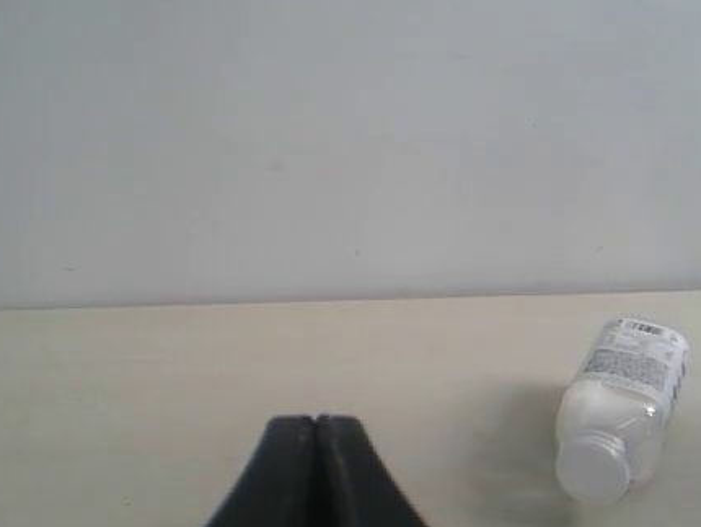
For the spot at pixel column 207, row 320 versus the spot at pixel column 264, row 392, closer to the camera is the spot at pixel column 264, row 392.
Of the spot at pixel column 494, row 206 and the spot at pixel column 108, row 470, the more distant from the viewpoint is the spot at pixel column 494, row 206.
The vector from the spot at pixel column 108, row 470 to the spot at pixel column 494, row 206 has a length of 41.9cm.
